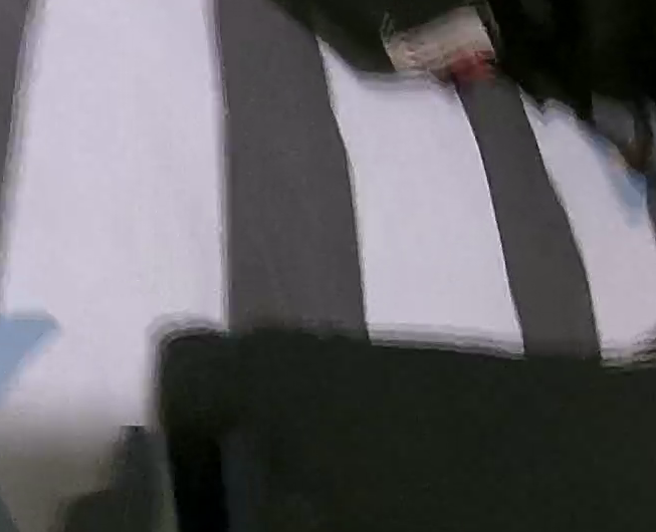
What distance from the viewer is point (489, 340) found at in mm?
178

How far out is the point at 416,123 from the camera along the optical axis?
0.210 metres

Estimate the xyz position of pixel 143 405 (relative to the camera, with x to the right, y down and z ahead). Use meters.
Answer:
(-0.040, 0.031, 0.130)

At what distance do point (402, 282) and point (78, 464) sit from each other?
99mm

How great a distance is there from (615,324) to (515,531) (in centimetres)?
9.1

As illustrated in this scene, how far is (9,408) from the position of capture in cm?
11.8

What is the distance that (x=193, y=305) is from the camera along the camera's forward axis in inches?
5.77

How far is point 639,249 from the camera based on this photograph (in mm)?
233

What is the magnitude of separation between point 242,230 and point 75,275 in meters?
0.046

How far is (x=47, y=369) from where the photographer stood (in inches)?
4.93

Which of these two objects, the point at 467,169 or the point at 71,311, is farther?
the point at 467,169

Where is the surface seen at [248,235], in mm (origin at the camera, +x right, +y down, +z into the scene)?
(-21, -8, 162)

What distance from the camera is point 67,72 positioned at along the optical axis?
0.542 feet

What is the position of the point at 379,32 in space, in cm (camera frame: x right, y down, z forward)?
(2.0, -8.1, 20.6)

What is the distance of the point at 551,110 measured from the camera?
0.826 feet

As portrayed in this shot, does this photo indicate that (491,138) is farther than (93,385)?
Yes

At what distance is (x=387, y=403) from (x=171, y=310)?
59mm

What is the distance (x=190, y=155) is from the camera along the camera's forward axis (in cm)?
16.7

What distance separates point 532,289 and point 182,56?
5.29 inches

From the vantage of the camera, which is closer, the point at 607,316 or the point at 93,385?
the point at 93,385

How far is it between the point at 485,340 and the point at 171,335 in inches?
3.57
